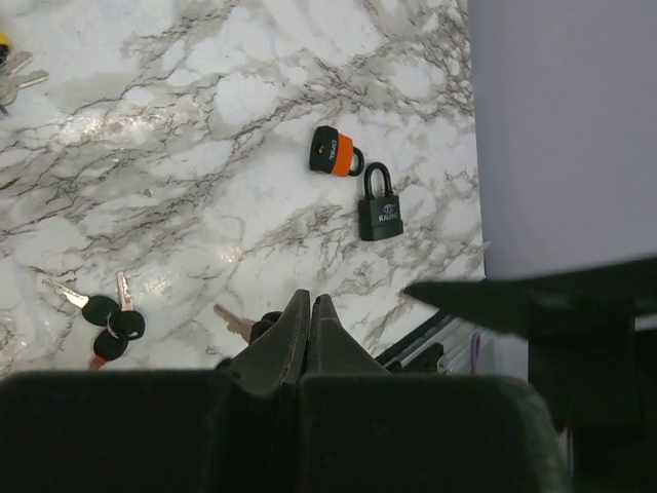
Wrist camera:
pixel column 70, row 81 depth value: 10.8 inches
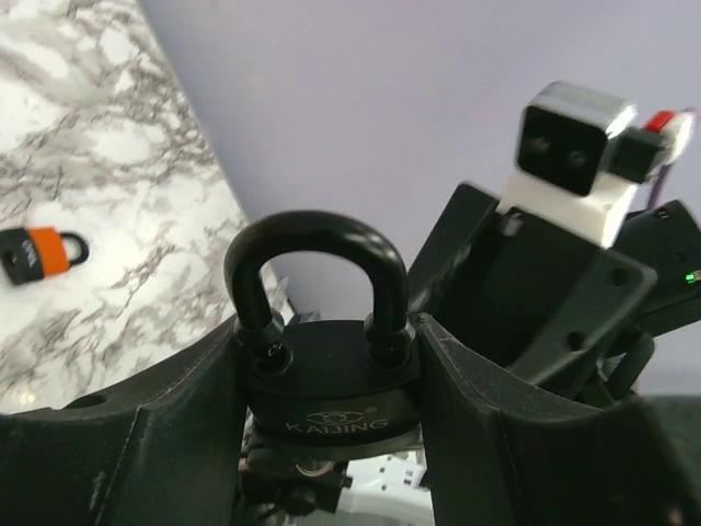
pixel column 223, row 295 depth value: 22.7 inches
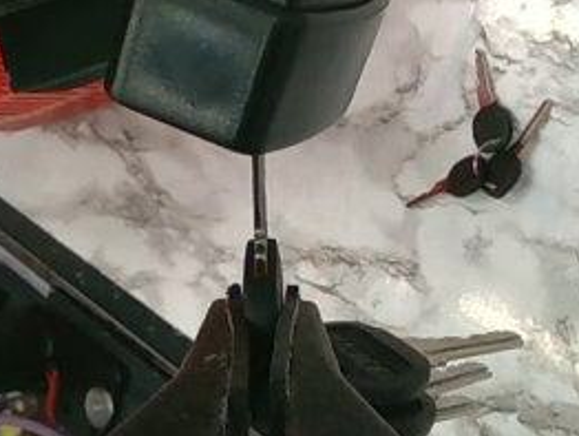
pixel column 131, row 69 depth value: 3.7 inches
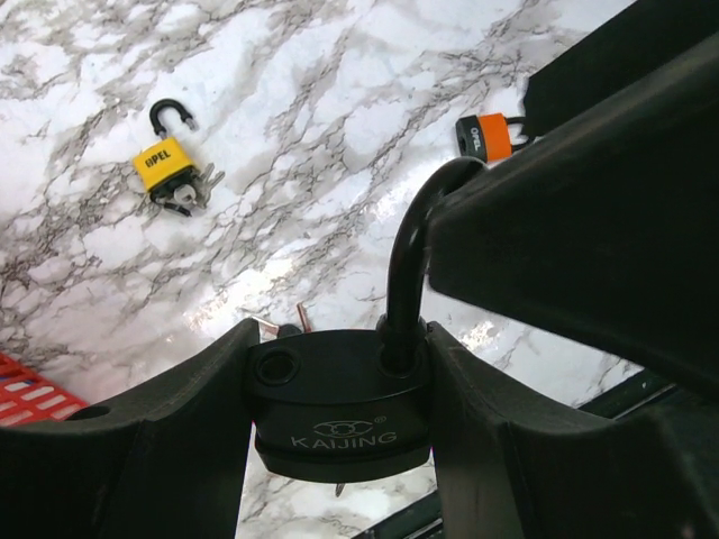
pixel column 34, row 403 depth value: 14.1 inches
